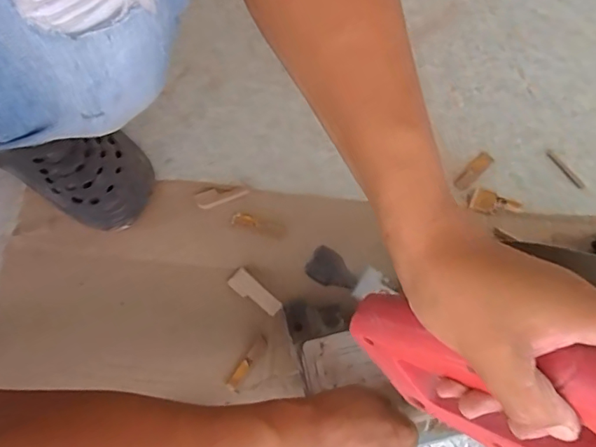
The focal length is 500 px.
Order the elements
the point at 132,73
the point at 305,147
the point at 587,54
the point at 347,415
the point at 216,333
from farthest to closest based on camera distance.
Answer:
the point at 587,54
the point at 305,147
the point at 216,333
the point at 347,415
the point at 132,73

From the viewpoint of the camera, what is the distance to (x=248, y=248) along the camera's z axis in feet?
2.057

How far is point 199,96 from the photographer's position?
2.280ft

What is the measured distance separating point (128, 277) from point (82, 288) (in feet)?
0.184

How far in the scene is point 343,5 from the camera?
285mm

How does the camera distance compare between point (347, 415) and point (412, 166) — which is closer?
point (412, 166)

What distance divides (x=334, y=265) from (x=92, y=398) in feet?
1.010

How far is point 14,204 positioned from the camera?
0.623 m

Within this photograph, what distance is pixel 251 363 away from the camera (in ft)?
1.906

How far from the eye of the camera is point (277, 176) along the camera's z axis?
2.215ft

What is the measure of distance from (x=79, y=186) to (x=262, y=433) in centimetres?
37.8

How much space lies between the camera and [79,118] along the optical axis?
0.281m

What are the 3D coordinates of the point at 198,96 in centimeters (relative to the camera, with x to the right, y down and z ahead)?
(-13.7, -17.4, 69.4)

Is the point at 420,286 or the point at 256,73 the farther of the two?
the point at 256,73

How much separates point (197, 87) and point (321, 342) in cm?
39.1

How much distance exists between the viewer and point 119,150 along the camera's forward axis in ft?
1.977

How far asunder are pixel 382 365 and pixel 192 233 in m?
0.354

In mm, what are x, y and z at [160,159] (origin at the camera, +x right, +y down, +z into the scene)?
(-182, -84, 658)

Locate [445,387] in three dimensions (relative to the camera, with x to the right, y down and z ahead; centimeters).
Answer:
(8.7, 9.7, 29.8)

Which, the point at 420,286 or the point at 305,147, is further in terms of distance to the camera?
the point at 305,147

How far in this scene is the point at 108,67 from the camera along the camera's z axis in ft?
0.845

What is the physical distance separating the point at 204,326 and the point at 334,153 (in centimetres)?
28.4

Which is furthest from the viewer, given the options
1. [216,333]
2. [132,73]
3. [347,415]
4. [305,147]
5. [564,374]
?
[305,147]
